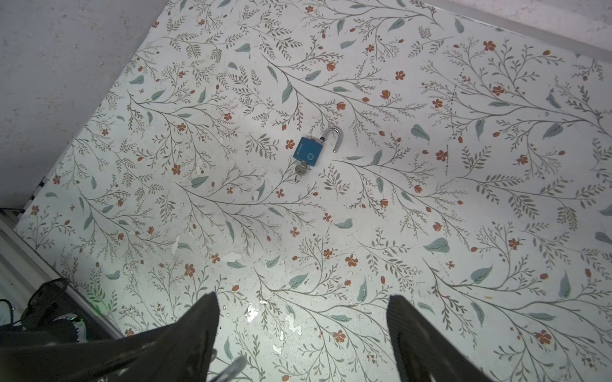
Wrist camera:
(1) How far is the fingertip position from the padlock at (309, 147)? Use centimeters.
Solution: 26.9
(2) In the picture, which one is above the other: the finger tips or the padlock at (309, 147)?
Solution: the padlock at (309, 147)
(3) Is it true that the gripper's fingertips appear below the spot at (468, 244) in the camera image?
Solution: yes
